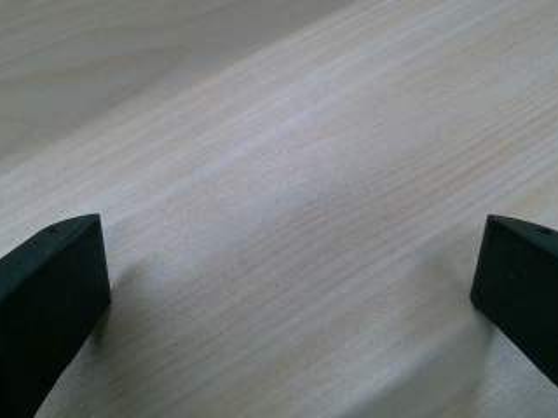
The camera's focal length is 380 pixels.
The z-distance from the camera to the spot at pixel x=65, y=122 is fifteen centimetres.
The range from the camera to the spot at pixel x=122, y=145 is fifteen centimetres.
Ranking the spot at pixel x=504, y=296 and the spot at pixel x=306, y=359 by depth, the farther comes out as the spot at pixel x=306, y=359.
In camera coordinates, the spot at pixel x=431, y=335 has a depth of thirteen centimetres.
